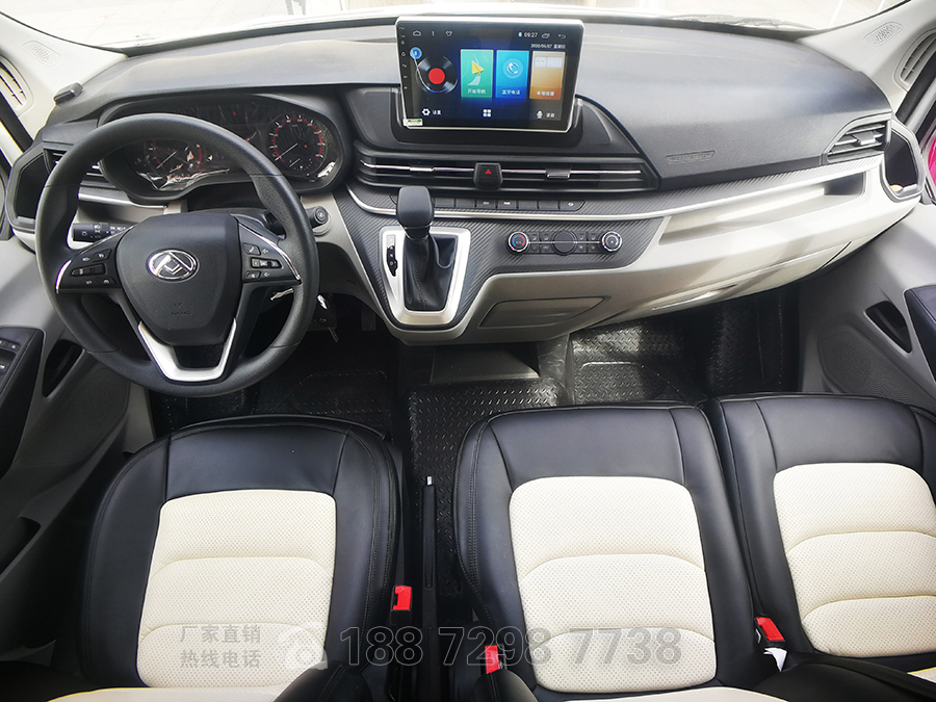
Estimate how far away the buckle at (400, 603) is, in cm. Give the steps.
Edge pixels: (401, 584), (400, 627)
Real size ≈ 6.8 cm
Size in the image = √((401 - 400)² + (627 - 584)²) = 43 px
Focal length ≈ 730 px
Distance = focal length · real size / size in the image = 730 · 6.8 / 43 = 115.4 cm
